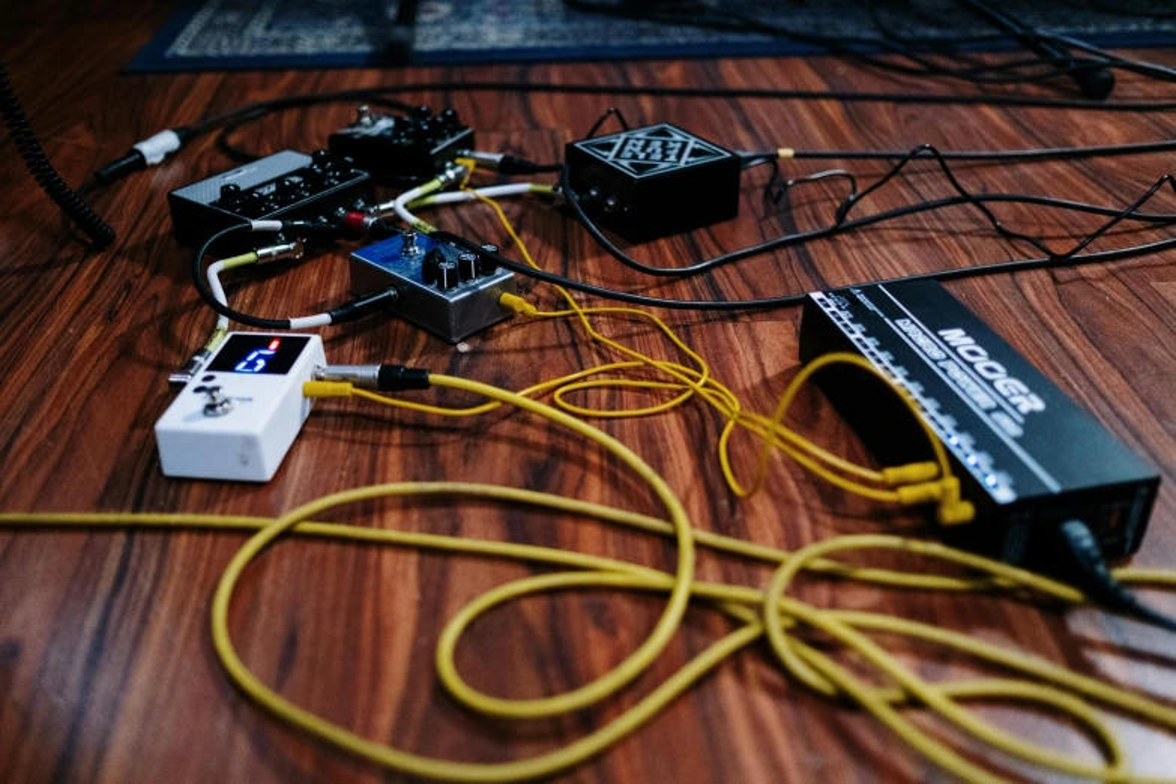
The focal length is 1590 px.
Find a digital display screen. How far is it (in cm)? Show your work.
Location: (259, 355)
Endpoints: (209, 364), (305, 346)
Apparent size = sqrt((305 - 209)^2 + (364 - 346)^2) = 98 px
Physical size: about 3.8 cm
Depth = focal length * physical size / apparent size = 1590 * 3.8 / 98 = 61.7 cm
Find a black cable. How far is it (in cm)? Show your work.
Location: (284, 323)
Endpoints: (192, 268), (397, 299)
Apparent size = sqrt((397 - 192)^2 + (299 - 268)^2) = 207 px
Physical size: about 8.9 cm
Depth = focal length * physical size / apparent size = 1590 * 8.9 / 207 = 68.4 cm
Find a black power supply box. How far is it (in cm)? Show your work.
Location: (978, 419)
Endpoints: (810, 296), (1137, 542)
Apparent size = sqrt((1137 - 810)^2 + (542 - 296)^2) = 409 px
Physical size: about 14.7 cm
Depth = focal length * physical size / apparent size = 1590 * 14.7 / 409 = 57.1 cm
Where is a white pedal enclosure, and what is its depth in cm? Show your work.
Location: (241, 409)
Endpoints: (167, 475), (317, 335)
Apparent size = sqrt((317 - 167)^2 + (475 - 335)^2) = 205 px
Physical size: about 7.7 cm
Depth = focal length * physical size / apparent size = 1590 * 7.7 / 205 = 59.7 cm
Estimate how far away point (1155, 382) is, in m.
0.649
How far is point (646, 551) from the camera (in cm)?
56.1
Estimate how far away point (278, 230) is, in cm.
74.3
